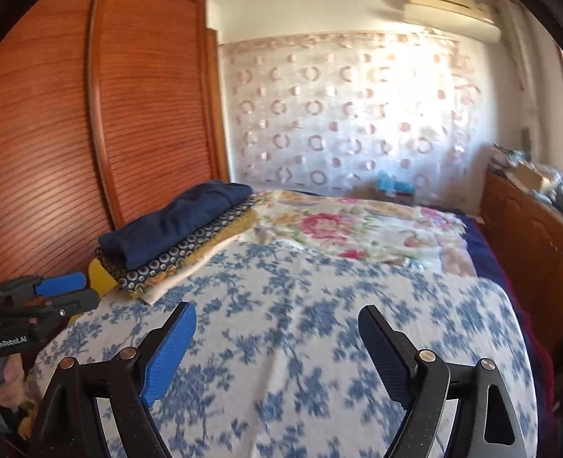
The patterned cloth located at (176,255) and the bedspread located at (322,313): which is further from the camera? Comparing how far the patterned cloth located at (176,255) and the bedspread located at (322,313) are from the camera, the farther is the patterned cloth.
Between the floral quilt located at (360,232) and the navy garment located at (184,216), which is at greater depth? Ranking the floral quilt located at (360,232) and the navy garment located at (184,216) by depth, the farther comes out as the floral quilt.
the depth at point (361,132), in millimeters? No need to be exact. Point (361,132) sits 1796 millimeters from the camera.
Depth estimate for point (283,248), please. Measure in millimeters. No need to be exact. Point (283,248) is at a depth of 437 millimeters.
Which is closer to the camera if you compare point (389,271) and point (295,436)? From the camera's viewpoint, the closer of point (389,271) and point (295,436) is point (295,436).
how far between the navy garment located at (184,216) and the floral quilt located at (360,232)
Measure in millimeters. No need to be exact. The straight-line distance between the navy garment located at (184,216) and the floral quilt located at (360,232) is 873 millimeters.
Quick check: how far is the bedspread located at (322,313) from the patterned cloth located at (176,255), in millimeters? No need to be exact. The vector from the bedspread located at (322,313) to the patterned cloth located at (176,255) has a length of 231 millimeters.
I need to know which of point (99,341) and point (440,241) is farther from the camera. Of point (99,341) and point (440,241), the one farther from the camera is point (440,241).
